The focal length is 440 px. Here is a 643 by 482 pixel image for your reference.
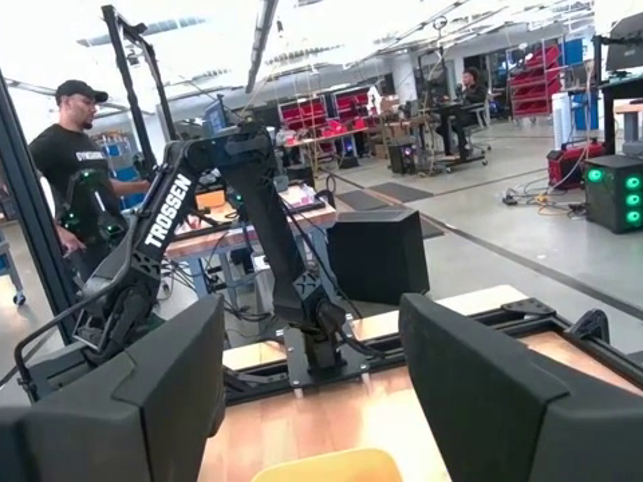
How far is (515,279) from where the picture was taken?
9.181 feet

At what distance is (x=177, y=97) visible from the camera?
4.930 meters

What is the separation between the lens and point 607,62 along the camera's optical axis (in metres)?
3.917

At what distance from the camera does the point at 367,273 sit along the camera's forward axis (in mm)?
2700

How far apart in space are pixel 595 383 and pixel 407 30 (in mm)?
6092

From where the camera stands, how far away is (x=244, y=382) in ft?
2.231

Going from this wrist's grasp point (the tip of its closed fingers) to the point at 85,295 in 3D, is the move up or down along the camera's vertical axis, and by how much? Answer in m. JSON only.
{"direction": "down", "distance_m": 0.040}

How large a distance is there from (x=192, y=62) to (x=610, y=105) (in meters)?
4.110

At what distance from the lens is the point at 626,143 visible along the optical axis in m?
3.562

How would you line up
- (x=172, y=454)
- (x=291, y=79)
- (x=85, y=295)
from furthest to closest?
(x=291, y=79) > (x=85, y=295) > (x=172, y=454)

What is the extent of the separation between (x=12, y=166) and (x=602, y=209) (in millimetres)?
3792

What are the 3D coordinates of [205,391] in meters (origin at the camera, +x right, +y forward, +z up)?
(-0.023, 0.082, -0.029)

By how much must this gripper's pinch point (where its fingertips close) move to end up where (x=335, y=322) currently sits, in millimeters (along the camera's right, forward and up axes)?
(20, 562, -107)

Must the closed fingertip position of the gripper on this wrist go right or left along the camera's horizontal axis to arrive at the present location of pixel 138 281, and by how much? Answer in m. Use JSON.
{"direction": "left", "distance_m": 0.198}

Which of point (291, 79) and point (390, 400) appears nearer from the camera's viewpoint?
point (390, 400)

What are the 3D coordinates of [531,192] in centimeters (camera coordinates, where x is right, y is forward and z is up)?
(204.5, 445.3, 48.4)

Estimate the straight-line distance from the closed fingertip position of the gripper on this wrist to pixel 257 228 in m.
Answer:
0.508

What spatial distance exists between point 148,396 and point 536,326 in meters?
0.762

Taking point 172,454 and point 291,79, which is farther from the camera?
point 291,79

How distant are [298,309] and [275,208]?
0.161 meters

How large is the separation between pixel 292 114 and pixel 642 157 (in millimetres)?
3676

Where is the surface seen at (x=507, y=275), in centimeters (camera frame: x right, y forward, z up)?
(117.2, 288.0, -21.7)

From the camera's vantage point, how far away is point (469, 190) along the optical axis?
525.2 cm

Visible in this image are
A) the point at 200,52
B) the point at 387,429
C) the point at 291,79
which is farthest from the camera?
the point at 291,79

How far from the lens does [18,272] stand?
439.5 centimetres

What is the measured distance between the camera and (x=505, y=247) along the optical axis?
3.343 metres
